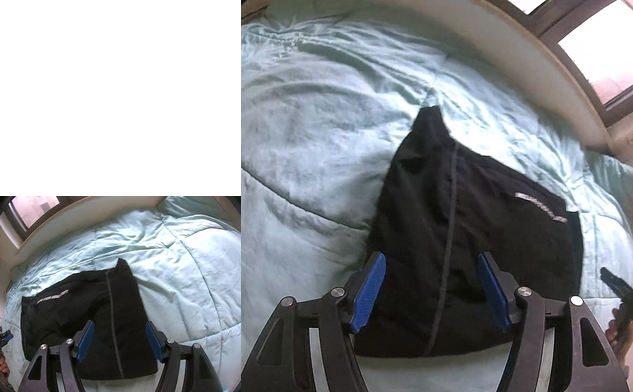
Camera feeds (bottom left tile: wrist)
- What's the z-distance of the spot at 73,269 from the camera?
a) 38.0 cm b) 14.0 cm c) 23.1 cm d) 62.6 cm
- a
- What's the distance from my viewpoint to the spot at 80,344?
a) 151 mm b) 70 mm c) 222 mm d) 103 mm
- b
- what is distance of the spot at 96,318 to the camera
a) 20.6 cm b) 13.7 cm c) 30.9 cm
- a
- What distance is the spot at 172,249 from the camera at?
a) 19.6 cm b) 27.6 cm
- b
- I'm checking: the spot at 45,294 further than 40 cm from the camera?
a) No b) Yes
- a
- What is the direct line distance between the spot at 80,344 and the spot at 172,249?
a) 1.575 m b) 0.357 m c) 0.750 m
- b
